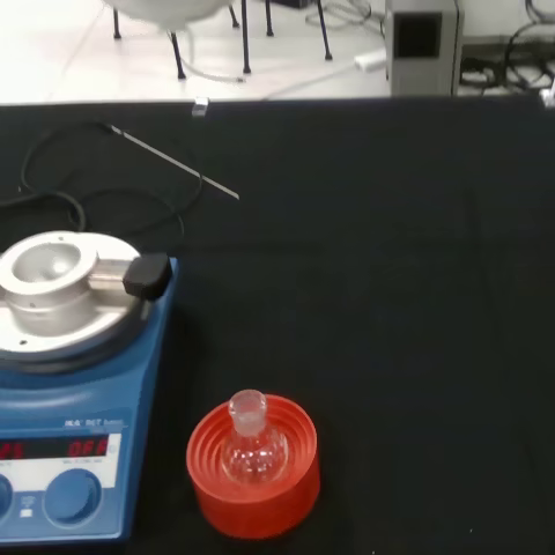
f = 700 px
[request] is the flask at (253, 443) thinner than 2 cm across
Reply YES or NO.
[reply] NO
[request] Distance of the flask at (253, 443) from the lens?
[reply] Depth: 50.6 cm.
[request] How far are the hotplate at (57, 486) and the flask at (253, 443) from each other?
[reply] Estimated: 13.7 cm.
